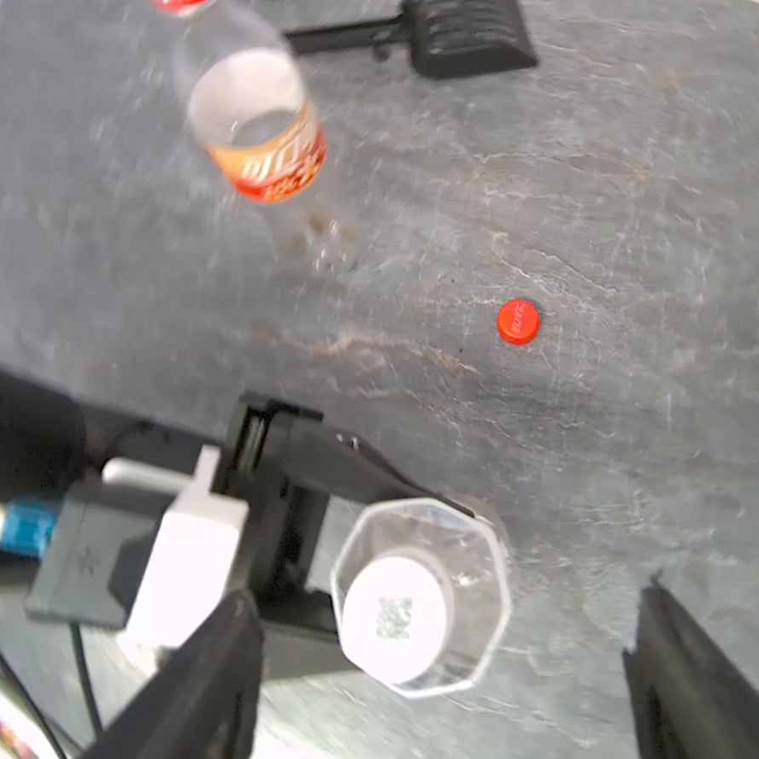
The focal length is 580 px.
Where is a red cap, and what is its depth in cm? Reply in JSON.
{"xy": [519, 316], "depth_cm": 41.1}
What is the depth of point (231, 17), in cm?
26.1
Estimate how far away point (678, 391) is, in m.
0.392
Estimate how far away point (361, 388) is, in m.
0.404
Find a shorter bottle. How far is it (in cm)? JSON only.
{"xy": [240, 85], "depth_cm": 27.2}
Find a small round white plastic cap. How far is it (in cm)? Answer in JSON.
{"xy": [394, 629], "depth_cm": 15.6}
